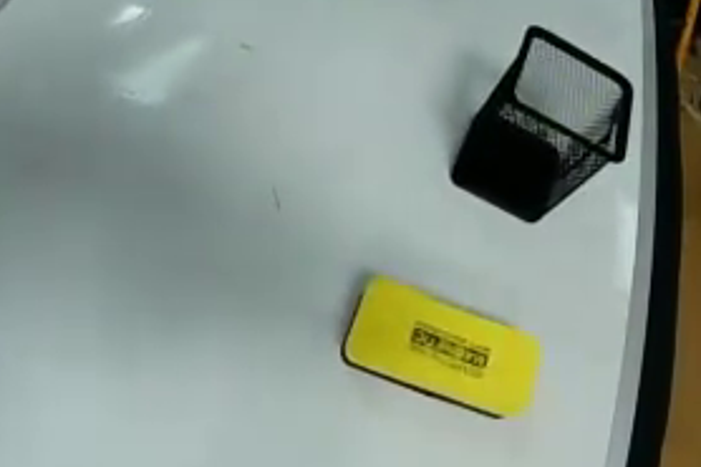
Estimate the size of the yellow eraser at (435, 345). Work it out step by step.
True size ≈ 11.0 cm
Edges: (354, 315), (534, 383)
Size in pixels = √((534 - 354)² + (383 - 315)²) = 192 px
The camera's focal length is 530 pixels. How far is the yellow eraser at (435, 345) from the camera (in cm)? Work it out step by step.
Depth = focal length × true size / size in pixels = 530 × 11.0 / 192 = 30.4 cm
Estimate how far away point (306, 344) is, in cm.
29.3
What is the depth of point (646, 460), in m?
0.339
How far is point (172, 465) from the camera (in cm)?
24.7
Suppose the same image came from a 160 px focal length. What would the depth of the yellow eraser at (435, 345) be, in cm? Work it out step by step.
Depth = focal length × true size / size in pixels = 160 × 11.0 / 192 = 9.2 cm
